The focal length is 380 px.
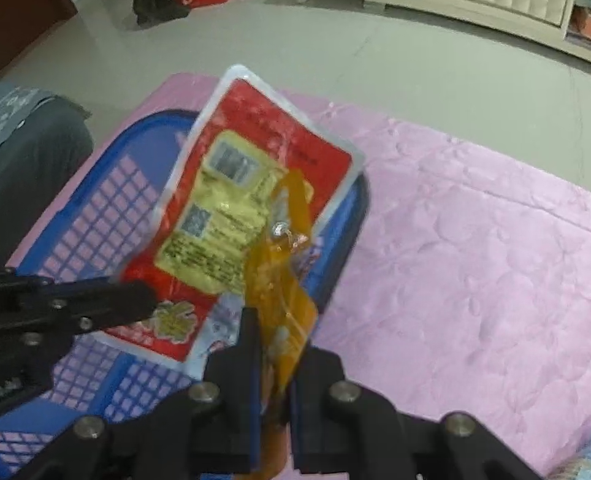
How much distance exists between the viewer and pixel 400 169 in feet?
1.087

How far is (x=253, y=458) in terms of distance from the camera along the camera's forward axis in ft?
0.213

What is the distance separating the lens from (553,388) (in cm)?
21.5

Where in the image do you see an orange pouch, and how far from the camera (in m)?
[279, 290], 0.093 m

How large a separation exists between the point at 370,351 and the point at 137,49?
1665 millimetres

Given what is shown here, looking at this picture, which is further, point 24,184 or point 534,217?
point 24,184

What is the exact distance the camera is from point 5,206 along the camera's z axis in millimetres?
516

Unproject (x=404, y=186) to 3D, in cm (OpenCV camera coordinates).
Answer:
(9.7, -4.7, 32.3)

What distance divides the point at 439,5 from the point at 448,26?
0.276 feet

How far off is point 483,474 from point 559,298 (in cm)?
26.5

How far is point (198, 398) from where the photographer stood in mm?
73

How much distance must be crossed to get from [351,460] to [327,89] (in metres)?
1.101

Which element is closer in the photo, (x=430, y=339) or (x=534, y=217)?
(x=430, y=339)

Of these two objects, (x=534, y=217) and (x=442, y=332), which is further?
(x=534, y=217)

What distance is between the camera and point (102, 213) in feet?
0.775

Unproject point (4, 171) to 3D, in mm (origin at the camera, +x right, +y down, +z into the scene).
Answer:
(-506, -115, 503)

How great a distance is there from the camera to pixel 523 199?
0.969ft

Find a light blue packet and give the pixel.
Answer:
[583, 471]

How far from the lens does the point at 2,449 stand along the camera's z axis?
0.145 metres
